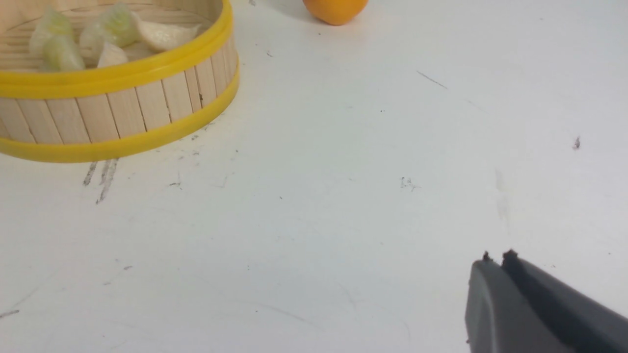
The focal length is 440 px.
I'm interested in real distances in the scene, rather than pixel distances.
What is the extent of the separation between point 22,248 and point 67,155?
3.03 inches

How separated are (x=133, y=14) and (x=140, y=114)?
12.8 centimetres

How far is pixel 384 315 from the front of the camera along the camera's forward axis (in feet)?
0.78

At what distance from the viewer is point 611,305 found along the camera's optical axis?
0.815ft

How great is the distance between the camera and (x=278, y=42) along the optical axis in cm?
46.9

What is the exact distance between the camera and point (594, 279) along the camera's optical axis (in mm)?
262

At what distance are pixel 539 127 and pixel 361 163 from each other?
0.16 m

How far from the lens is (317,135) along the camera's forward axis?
0.35 metres

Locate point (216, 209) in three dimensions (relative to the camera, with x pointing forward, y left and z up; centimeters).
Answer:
(29.0, 7.0, -1.6)

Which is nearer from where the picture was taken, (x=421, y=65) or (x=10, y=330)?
(x=10, y=330)

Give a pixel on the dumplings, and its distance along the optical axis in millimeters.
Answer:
(162, 34), 366 millimeters

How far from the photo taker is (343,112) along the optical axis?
37.8cm

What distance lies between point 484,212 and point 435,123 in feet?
0.34

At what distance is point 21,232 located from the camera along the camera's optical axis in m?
0.27

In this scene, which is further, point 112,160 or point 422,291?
point 112,160

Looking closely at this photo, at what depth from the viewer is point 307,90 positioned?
0.40 meters

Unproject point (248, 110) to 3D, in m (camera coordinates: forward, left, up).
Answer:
(0.375, 0.063, 0.063)

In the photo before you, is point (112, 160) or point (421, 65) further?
point (421, 65)
